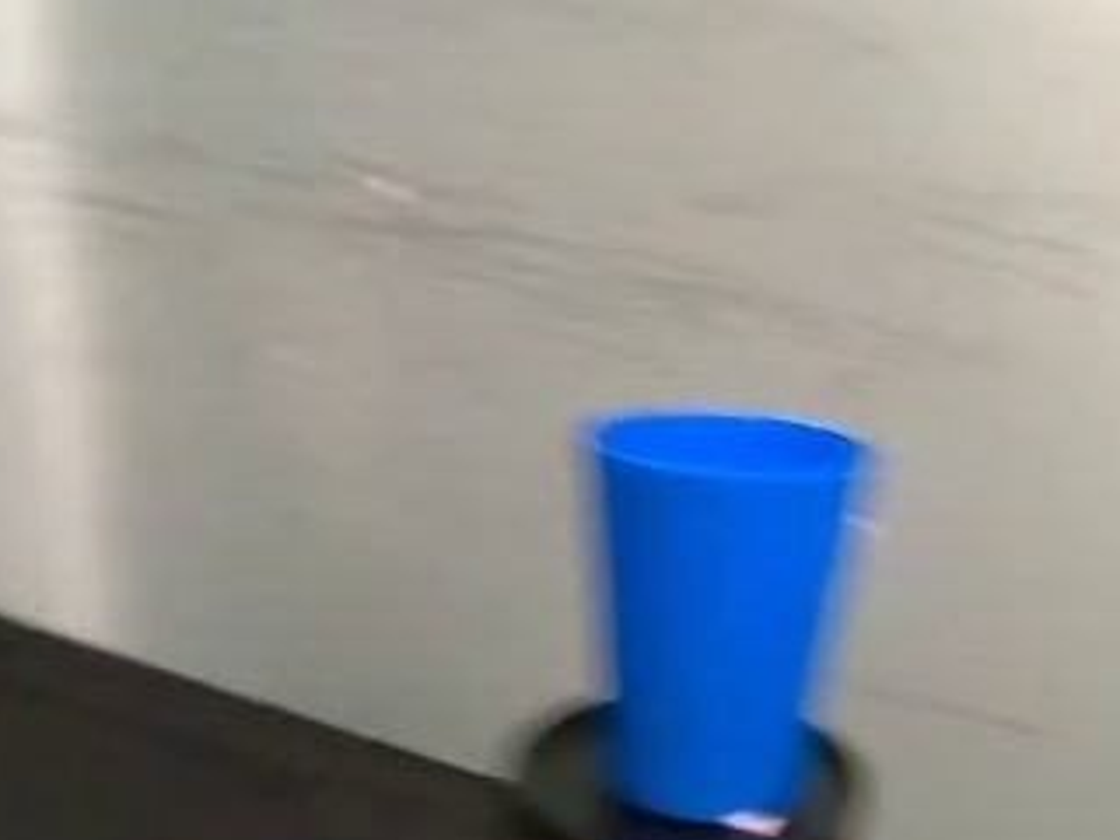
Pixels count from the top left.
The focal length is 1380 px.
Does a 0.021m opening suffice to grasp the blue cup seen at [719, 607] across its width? no
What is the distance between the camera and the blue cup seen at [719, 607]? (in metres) about 0.285m
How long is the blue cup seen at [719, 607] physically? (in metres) about 0.097m
